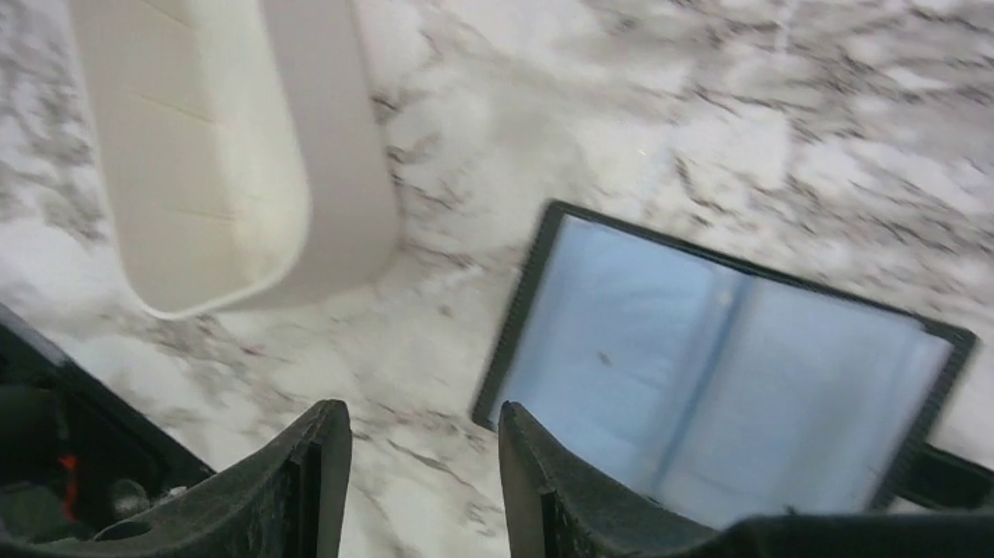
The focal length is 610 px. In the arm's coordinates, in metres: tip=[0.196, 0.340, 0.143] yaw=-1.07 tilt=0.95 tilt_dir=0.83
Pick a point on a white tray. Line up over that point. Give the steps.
White tray: pixel (253, 205)
Spot straight below the gripper: (547, 384)
Error right in the image ≈ -0.159 m
Error up in the image ≈ 0.092 m
Image right, in the arm's axes = (cos(yaw), sin(yaw)) = (cos(-1.07), sin(-1.07)) = (0.480, -0.877)
Image up, in the arm's axes = (-sin(yaw), cos(yaw)) = (0.877, 0.480)
Move = error right · image right + error up · image up = -0.159 · (0.480, -0.877) + 0.092 · (0.877, 0.480) = (0.004, 0.184) m
Goal = tip + move = (0.196, 0.340) + (0.004, 0.184) = (0.200, 0.524) m
Length of the move = √(0.004² + 0.184²) = 0.184 m
Lined up already (within 0.02 m)? 0.184 ≥ 0.02, so no
